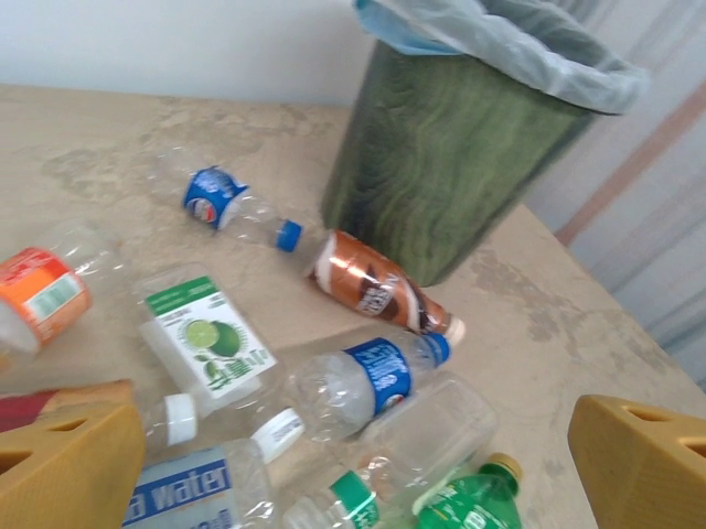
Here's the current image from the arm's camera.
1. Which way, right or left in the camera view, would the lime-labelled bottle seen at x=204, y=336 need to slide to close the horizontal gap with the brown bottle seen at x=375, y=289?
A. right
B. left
A
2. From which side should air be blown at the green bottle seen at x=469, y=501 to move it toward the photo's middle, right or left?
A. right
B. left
A
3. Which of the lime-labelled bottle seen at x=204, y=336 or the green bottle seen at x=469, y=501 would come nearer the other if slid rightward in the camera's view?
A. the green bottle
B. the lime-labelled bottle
B
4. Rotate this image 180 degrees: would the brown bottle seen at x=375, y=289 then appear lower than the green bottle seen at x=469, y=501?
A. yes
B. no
A
